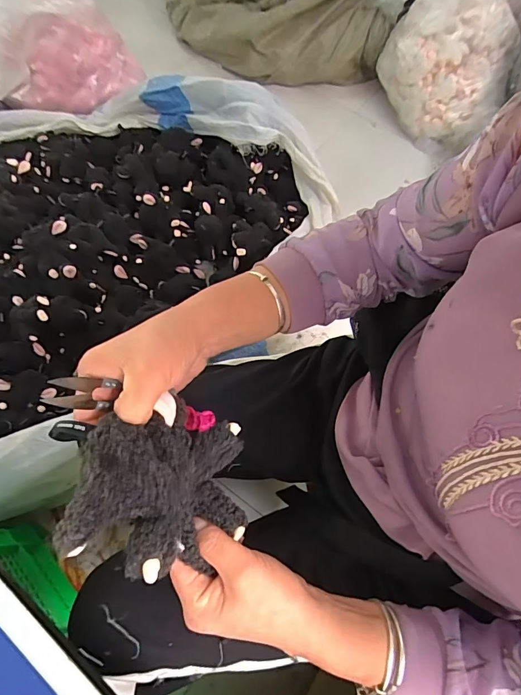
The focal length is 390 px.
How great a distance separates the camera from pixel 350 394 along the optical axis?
445 mm

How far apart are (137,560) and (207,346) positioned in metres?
0.162

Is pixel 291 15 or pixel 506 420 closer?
pixel 506 420

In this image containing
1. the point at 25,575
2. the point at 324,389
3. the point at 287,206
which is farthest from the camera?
the point at 287,206

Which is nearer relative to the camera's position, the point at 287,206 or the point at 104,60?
the point at 287,206

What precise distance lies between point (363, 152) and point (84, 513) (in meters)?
1.418

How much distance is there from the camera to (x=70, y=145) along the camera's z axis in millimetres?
1093

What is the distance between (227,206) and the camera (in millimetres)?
1014

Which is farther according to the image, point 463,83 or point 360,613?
point 463,83

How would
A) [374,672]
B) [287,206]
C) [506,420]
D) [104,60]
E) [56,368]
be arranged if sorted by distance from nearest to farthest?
[506,420] → [374,672] → [56,368] → [287,206] → [104,60]

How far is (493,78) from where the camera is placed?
3.571ft

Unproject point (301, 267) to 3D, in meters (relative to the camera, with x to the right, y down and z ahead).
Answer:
(0.040, -0.073, 0.372)

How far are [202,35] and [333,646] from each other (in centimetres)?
161.4

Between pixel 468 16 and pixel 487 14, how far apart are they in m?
0.052

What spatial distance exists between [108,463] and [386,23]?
1490 millimetres

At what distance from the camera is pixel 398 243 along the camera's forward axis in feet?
1.183

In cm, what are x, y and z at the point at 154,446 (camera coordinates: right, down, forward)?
(-7.4, 7.1, 28.0)

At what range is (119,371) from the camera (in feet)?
0.955

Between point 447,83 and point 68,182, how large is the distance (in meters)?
1.062

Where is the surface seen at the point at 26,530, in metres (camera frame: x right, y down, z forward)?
(-0.451, 0.359, 0.779)

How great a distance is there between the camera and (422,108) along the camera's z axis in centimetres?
116.9

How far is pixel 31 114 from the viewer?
1.081m

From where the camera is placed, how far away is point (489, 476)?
0.241 meters
